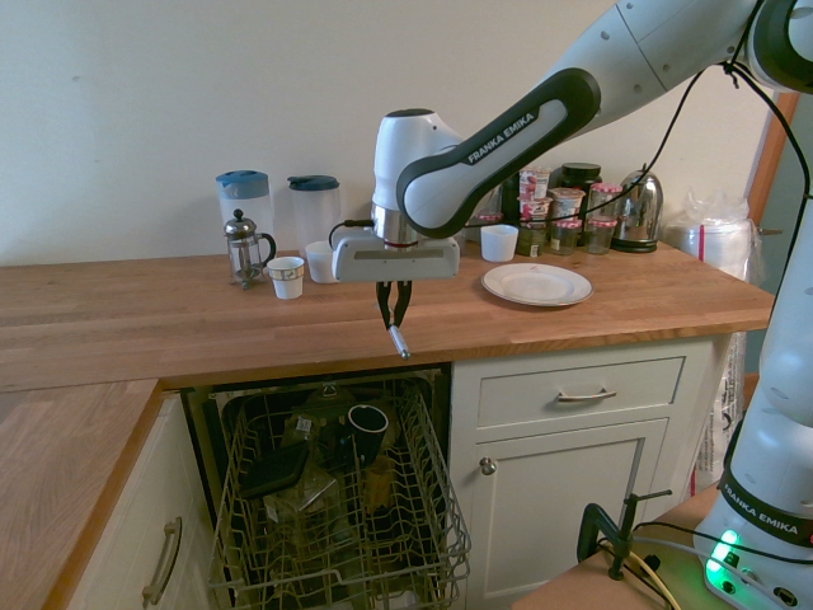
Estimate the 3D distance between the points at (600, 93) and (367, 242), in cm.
37.2
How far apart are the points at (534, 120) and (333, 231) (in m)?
0.340
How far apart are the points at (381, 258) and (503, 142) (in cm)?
28.9
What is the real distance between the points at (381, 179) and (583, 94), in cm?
29.3
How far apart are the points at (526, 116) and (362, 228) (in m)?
0.308
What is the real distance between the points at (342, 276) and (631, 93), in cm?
45.5
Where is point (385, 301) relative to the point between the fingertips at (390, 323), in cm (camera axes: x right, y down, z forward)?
-0.7, -3.7, -3.8
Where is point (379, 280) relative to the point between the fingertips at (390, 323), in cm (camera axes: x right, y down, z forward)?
-1.6, -7.1, -6.2
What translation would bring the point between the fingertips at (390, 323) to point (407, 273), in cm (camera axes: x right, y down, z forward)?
2.8, -8.1, -6.5
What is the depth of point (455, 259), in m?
0.811
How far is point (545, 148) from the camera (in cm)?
55.2
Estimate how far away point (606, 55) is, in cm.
52.4
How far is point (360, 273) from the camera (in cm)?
79.1
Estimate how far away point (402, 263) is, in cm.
79.8
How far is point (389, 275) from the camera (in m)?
0.803
